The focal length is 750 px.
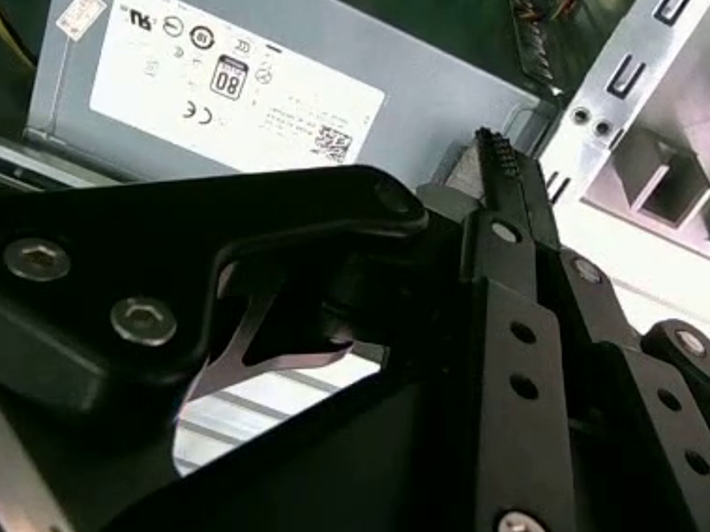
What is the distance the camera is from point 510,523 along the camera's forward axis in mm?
67

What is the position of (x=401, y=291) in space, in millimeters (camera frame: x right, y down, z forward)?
(8, 4, 117)

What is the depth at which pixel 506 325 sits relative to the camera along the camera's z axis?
0.309 feet

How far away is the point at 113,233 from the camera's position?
9.0 cm

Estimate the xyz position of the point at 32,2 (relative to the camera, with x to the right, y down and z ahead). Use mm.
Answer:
(-149, -123, 357)

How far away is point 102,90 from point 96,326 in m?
0.162

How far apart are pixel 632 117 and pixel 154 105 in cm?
13.6

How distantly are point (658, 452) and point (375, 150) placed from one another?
152 mm

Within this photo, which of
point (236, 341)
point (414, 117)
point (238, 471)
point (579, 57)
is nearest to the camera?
point (238, 471)

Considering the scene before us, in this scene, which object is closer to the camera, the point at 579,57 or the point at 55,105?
the point at 55,105

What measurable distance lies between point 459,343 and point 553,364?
0.039 ft

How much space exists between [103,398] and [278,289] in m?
0.038

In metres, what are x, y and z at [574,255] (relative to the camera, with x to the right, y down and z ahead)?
(0.039, -0.002, 0.130)

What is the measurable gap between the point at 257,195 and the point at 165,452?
0.039 meters

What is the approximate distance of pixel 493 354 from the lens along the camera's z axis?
3.43 inches

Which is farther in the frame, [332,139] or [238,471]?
[332,139]

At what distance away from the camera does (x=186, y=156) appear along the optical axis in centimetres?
23.0

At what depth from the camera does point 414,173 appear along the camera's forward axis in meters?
0.223

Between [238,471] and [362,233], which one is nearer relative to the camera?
[238,471]

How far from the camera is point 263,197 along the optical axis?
106 millimetres

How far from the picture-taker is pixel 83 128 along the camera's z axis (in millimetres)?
229

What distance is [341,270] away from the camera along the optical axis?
114mm

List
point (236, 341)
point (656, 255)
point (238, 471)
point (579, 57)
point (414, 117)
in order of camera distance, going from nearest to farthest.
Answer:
point (238, 471), point (236, 341), point (414, 117), point (579, 57), point (656, 255)
